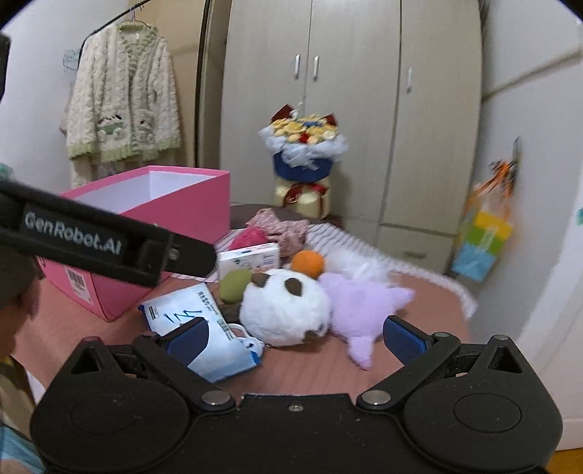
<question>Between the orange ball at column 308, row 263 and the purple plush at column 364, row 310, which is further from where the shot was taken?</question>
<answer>The orange ball</answer>
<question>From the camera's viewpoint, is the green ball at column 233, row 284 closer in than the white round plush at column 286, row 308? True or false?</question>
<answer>False</answer>
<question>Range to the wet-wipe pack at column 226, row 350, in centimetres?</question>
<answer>21 cm</answer>
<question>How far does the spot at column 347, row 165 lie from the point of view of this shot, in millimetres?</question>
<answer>993 mm</answer>
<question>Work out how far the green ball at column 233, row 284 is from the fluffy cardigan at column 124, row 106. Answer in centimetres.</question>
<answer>105 cm</answer>
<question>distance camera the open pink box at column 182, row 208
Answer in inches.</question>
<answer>13 in</answer>
